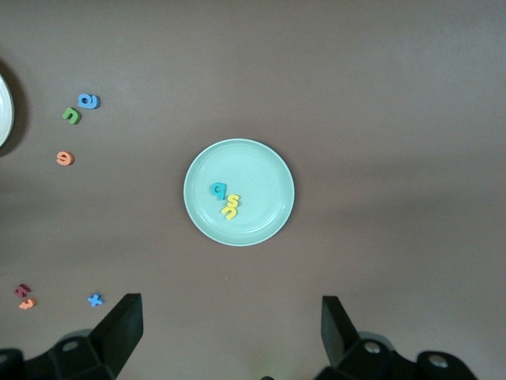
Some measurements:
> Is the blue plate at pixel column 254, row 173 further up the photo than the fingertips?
Yes
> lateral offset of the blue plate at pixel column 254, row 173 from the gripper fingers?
13 mm to the right
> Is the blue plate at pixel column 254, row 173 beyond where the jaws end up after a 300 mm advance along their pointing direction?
Yes
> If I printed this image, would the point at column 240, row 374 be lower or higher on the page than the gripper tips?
Lower
